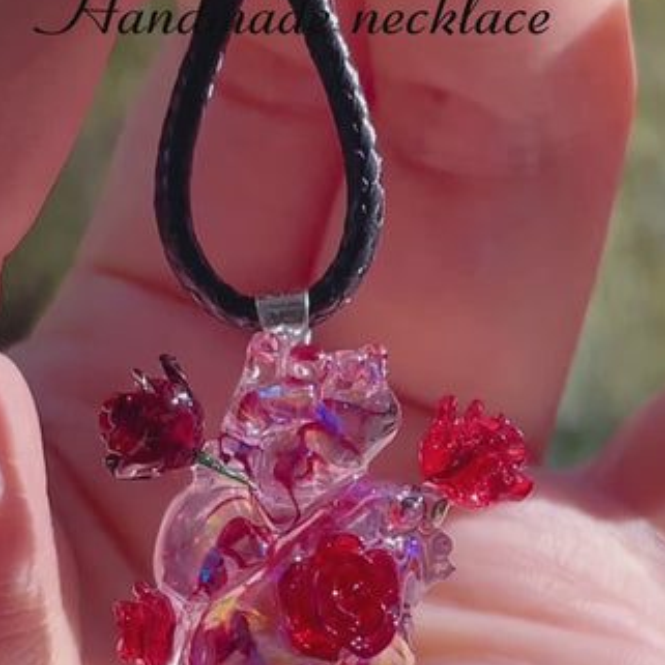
Is the point at (523, 311) less than 20 inches away from where the picture was taken?
=> yep
Give me the range from the camera to the red rose in resin at (340, 599). Round it. Spell it out.
=> seven inches
Looking at this photo, what's the depth of the heart-shaped resin pendant? Round it. Spell it out.
=> eight inches
How far off is the point at (463, 52) from whoever took this picture? Round it. Spell it out.
=> nine inches
Tell me the distance between the point at (463, 52) and the heart-shaped resin pendant at (293, 570). Round it. Spell it out.
=> two inches
Estimate the camera's range to the point at (347, 647). Round it. Spell it out.
=> seven inches
In this picture, how far from the camera is the point at (197, 634)? Round it. Spell it out.
=> eight inches
Distance of the point at (523, 311) relative to the point at (347, 647)? Round it. Spell it out.
=> two inches
